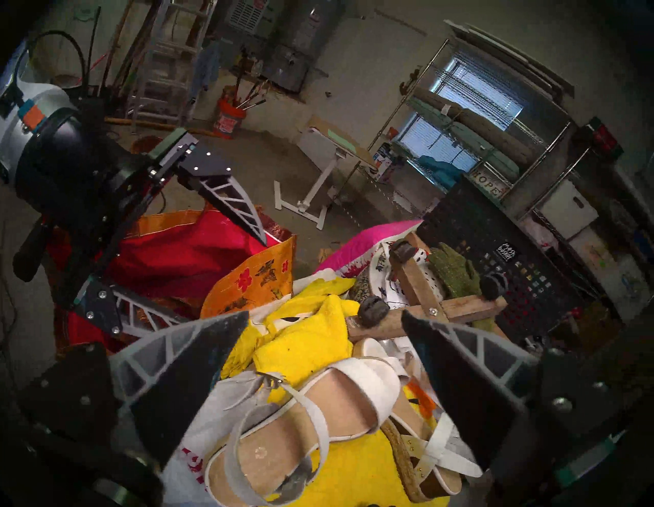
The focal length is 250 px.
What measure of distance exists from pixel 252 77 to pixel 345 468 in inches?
136.67

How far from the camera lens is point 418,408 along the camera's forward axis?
0.38 metres

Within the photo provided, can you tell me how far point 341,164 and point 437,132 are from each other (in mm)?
1192

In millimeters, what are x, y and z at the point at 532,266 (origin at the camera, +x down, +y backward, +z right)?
(53, -584, 546)

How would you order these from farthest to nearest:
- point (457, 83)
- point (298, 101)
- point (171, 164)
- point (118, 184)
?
point (298, 101)
point (457, 83)
point (171, 164)
point (118, 184)

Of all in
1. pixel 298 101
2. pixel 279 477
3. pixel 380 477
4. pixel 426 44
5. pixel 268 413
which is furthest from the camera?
pixel 298 101

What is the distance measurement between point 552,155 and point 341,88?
244.5 cm

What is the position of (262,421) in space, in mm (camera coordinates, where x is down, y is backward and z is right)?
(162, -211, -57)

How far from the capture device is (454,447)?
0.27 meters

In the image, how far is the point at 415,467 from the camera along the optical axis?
0.909 feet

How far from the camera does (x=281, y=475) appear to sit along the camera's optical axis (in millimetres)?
184

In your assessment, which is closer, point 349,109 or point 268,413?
point 268,413

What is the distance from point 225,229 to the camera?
1.762 feet

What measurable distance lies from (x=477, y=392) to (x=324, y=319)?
36.9 centimetres

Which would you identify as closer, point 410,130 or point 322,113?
point 410,130

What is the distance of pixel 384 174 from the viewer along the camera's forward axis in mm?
2426

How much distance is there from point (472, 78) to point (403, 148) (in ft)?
2.94

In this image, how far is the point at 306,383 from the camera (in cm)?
27.2

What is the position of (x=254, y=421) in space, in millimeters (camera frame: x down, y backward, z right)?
(167, -217, -66)

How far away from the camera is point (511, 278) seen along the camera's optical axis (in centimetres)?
62.7

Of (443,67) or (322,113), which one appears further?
(322,113)

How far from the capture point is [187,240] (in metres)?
0.48

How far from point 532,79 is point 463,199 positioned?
1625mm
